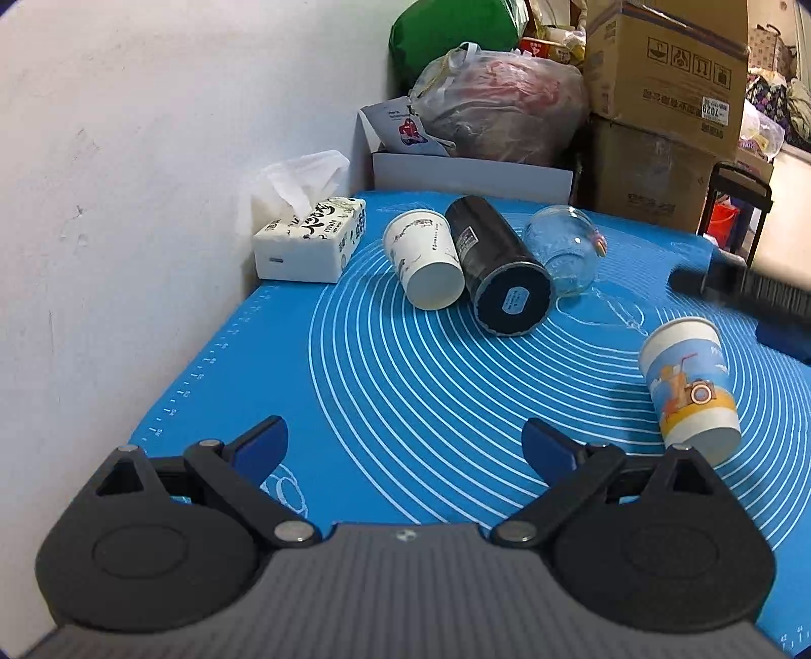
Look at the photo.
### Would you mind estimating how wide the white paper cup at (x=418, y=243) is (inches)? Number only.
2.1

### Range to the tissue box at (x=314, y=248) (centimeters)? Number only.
34.7

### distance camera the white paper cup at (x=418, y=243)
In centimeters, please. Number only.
31.7

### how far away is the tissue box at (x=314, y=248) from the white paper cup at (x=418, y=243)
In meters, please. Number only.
0.103

